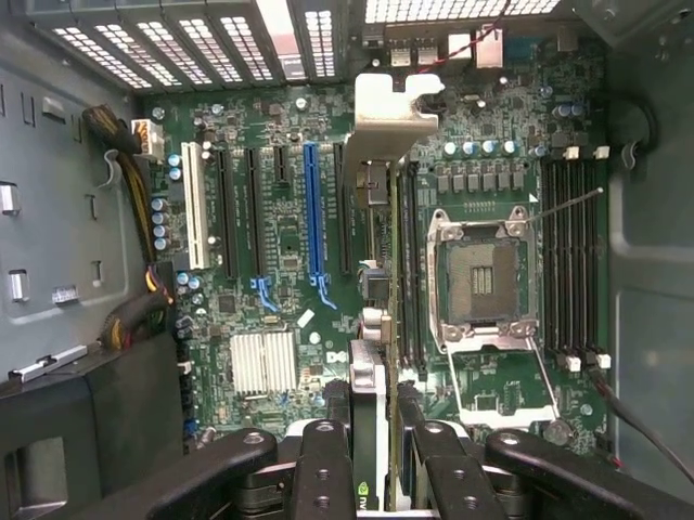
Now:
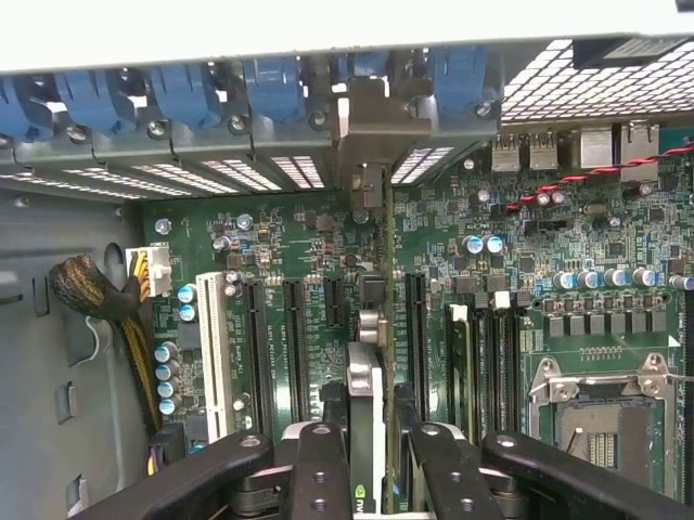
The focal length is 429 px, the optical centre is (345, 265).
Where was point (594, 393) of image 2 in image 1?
[474, 235]
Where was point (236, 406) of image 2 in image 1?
[210, 241]
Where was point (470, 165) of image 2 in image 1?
[376, 63]
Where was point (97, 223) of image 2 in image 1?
[111, 100]
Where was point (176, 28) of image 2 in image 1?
out of view
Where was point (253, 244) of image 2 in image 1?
[223, 126]
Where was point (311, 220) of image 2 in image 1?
[266, 108]
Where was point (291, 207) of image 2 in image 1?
[251, 99]
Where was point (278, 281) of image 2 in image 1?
[241, 152]
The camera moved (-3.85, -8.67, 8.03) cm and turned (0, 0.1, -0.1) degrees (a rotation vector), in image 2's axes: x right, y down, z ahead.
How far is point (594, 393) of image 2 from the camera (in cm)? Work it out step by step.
Same point in image 1: (474, 235)
Lens distortion: small
With the camera's turn undone = (474, 235) rotated by (0, -0.1, 0.1) degrees = (473, 235)
Shift in y = 235 - 393 = -158 px
Pixels from centre = 235 - 265 = -30 px
Depth = (focal length · move down - pixels from centre · move ahead) / shift = (429 · (-8.67) - (-30) · 8.03) / (-158) = (-3719.43 - (-240.9)) / (-158) = -3478.53 / (-158) = 22.0 cm
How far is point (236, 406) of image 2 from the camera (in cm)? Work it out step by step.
Same point in image 1: (210, 241)
Lens distortion: small
With the camera's turn undone = (210, 241) rotated by (0, -0.1, 0.1) degrees = (209, 241)
Shift in y = 241 - 406 = -165 px
Pixels from centre = 241 - 265 = -24 px
Depth = (focal length · move down - pixels from centre · move ahead) / shift = (429 · (-8.67) - (-24) · 8.03) / (-165) = (-3719.43 - (-192.72)) / (-165) = -3526.71 / (-165) = 21.4 cm
